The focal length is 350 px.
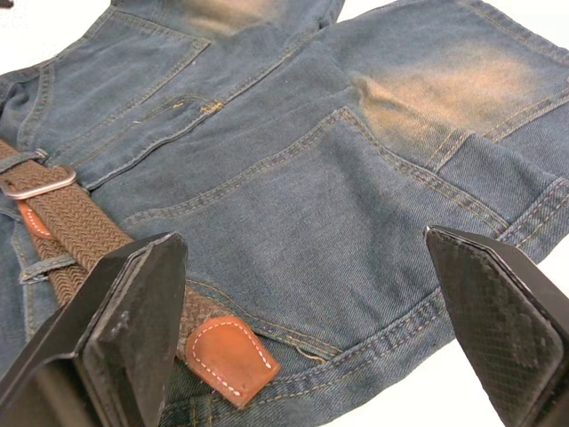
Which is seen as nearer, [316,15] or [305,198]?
[305,198]

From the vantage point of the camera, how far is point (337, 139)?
241 mm

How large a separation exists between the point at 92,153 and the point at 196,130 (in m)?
0.08

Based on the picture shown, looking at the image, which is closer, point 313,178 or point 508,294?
point 508,294

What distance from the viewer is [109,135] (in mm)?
276

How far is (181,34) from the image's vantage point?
14.21 inches

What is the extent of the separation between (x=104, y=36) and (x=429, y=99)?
13.28 inches

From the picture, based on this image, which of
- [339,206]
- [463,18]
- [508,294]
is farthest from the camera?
[463,18]

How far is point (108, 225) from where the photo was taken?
0.667 ft

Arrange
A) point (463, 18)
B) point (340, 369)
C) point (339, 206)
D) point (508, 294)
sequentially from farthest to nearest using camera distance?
1. point (463, 18)
2. point (339, 206)
3. point (340, 369)
4. point (508, 294)

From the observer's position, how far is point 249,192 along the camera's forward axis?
0.23 meters

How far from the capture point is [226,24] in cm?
35.6

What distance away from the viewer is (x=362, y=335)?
16.6cm

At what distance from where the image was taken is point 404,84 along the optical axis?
267mm

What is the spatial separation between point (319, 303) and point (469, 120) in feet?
0.53

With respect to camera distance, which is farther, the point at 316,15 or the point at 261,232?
the point at 316,15

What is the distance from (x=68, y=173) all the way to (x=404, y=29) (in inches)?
11.75

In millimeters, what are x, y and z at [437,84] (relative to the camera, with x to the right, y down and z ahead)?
(116, -93, 264)

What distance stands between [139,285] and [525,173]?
0.22 m

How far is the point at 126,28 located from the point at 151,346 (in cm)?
41.2

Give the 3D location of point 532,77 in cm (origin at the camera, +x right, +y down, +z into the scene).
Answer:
(18.4, -9.7, 25.8)

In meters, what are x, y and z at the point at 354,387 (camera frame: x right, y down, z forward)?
(0.032, 0.080, 0.158)

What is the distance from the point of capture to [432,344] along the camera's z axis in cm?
16.3
